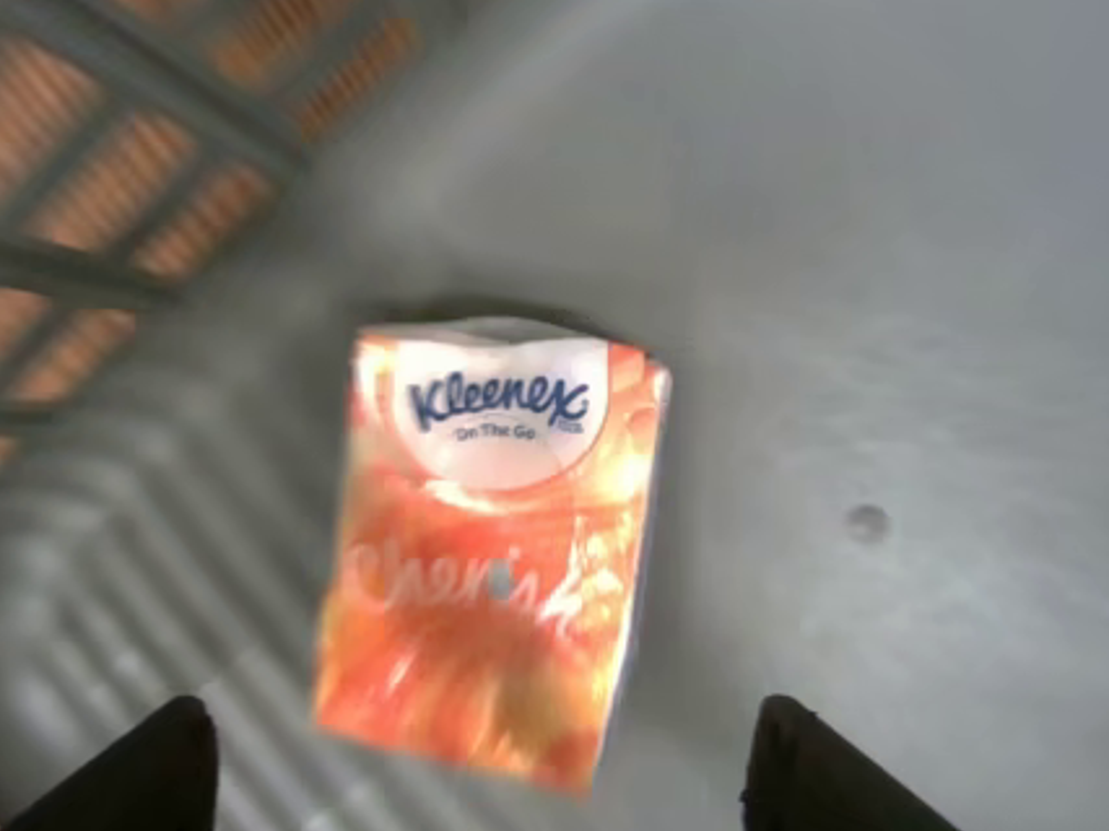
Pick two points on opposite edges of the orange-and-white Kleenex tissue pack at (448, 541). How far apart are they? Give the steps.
Actual size ~ 5.5 cm
Endpoints: (339, 525), (640, 569)
Size in the image = sqrt((640 - 339)**2 + (569 - 525)**2) = 304 px
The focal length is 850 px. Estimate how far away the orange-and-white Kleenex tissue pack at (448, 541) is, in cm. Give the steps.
Depth = focal length * actual size / size in the image = 850 * 5.5 / 304 = 15.4 cm
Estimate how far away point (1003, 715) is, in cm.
15.6
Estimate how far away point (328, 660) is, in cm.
15.8
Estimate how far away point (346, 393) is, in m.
0.177
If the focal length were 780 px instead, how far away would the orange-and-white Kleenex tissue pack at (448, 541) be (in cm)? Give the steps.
Depth = focal length * actual size / size in the image = 780 * 5.5 / 304 = 14.1 cm
